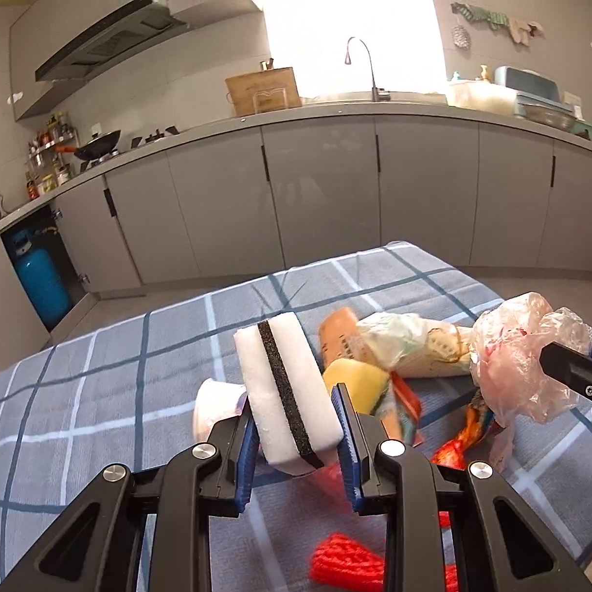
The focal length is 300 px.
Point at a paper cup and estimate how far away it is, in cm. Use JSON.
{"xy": [220, 400], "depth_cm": 21.4}
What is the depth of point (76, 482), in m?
0.22
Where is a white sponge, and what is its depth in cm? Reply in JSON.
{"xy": [293, 411], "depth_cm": 9.6}
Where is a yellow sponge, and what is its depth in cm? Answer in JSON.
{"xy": [366, 383], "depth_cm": 21.7}
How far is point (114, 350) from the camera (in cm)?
38.6
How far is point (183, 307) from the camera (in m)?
0.44
